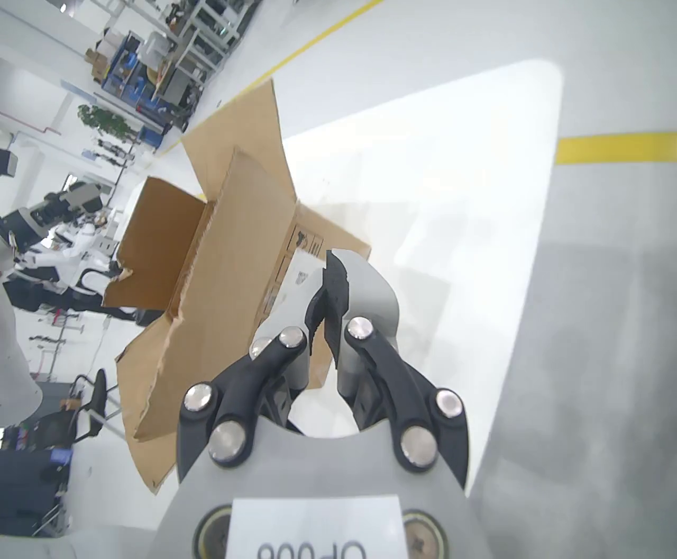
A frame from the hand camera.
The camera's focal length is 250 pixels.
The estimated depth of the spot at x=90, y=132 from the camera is 4.96 metres.
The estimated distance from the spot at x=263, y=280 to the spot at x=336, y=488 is 0.23 metres.
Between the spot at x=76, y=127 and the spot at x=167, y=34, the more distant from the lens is the spot at x=76, y=127.
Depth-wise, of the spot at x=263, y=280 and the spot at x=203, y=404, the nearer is the spot at x=203, y=404.
